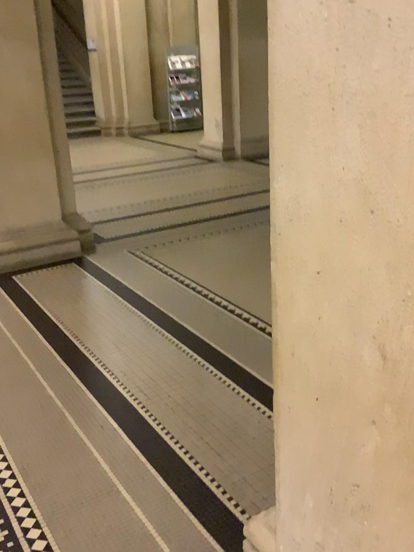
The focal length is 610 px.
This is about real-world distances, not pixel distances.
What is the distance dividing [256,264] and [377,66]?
3.49 m

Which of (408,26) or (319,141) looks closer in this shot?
(408,26)

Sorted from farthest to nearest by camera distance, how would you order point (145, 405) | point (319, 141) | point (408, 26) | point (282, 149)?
point (145, 405), point (282, 149), point (319, 141), point (408, 26)

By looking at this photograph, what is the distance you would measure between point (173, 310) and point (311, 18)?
290cm

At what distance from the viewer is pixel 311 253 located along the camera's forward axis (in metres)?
1.18

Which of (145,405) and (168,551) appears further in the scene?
(145,405)

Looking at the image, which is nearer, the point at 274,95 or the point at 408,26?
the point at 408,26

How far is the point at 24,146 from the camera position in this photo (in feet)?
15.1

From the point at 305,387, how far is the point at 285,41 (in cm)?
70

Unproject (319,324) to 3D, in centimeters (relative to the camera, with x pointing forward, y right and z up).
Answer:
(121, 22, -10)

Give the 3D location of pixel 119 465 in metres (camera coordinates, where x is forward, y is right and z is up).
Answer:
(2.44, -0.34, -0.74)

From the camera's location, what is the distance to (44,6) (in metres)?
4.44

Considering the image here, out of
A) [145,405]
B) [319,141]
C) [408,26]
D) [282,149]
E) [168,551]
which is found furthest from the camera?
[145,405]

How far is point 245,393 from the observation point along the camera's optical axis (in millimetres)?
2896

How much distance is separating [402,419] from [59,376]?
2.35 m

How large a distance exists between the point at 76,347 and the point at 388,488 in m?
2.51

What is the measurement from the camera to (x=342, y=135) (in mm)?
1024

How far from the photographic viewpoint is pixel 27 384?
3.08m

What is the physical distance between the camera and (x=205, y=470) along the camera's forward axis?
94.0 inches

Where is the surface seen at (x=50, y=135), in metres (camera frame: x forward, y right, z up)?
(4.69, -1.21, 1.09)

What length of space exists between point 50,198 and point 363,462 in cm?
408

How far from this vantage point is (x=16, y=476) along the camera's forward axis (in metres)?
2.41

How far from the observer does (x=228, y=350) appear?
329 cm
